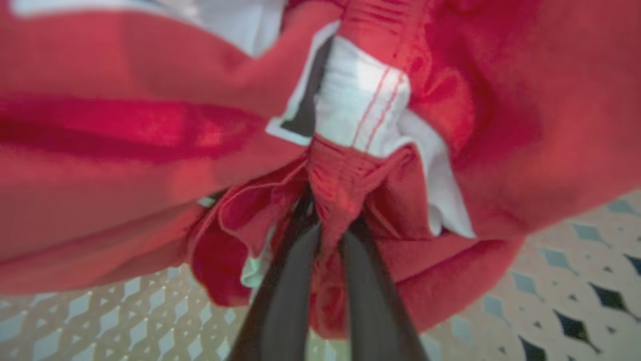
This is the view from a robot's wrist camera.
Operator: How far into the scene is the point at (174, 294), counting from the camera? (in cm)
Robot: approx. 11.5cm
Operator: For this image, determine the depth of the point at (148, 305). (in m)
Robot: approx. 0.105m
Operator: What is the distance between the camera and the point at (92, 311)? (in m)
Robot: approx. 0.089m
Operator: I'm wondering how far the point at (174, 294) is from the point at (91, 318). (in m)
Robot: approx. 0.033m
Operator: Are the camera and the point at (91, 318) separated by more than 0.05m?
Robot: yes
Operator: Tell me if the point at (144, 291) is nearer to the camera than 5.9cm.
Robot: no
